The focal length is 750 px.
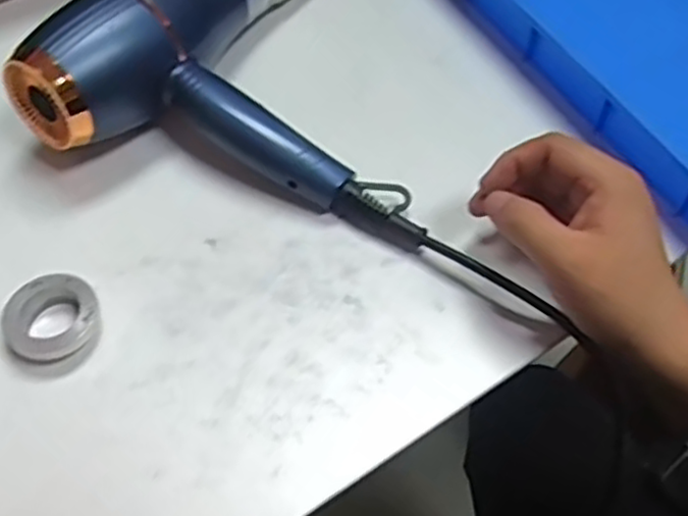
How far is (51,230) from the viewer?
0.456 meters

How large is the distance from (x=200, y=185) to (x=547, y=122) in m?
0.245

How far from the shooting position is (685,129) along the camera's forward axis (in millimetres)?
735

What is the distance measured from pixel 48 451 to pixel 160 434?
0.057m

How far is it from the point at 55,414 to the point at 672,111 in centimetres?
62.1

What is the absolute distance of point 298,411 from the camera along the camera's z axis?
1.273 feet

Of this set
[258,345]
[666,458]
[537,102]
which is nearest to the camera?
[666,458]

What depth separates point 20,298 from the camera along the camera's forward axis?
41.0cm

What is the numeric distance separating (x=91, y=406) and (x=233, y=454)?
0.082m

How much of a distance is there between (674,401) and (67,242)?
353 mm

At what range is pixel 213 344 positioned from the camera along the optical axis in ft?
1.347

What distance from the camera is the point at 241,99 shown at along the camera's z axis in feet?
1.544

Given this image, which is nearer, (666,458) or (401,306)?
(666,458)

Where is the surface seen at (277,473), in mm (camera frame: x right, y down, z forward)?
(-33, 107, 371)

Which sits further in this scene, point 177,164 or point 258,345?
point 177,164

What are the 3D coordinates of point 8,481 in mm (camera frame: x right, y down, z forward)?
(-168, 112, 377)

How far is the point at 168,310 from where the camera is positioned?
1.387 ft

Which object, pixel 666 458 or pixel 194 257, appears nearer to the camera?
pixel 666 458

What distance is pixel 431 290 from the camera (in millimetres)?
430

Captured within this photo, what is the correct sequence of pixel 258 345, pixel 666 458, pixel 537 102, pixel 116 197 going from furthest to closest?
pixel 537 102
pixel 116 197
pixel 258 345
pixel 666 458

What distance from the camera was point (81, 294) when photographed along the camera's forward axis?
0.411 metres

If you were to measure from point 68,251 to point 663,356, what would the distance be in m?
0.336

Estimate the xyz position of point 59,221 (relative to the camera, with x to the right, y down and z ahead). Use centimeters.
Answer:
(-17.4, -2.2, 46.0)
